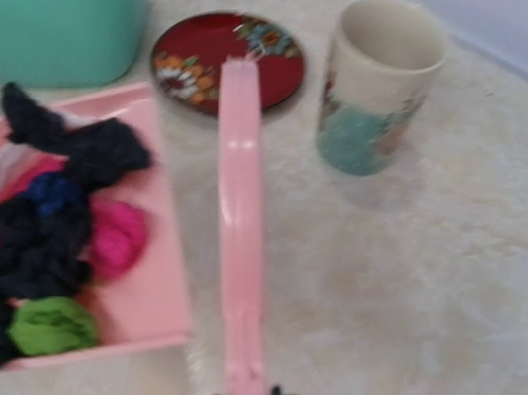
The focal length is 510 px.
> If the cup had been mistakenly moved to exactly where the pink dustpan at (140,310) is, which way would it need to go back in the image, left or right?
right
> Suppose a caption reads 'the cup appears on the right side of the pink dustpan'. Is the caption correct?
yes
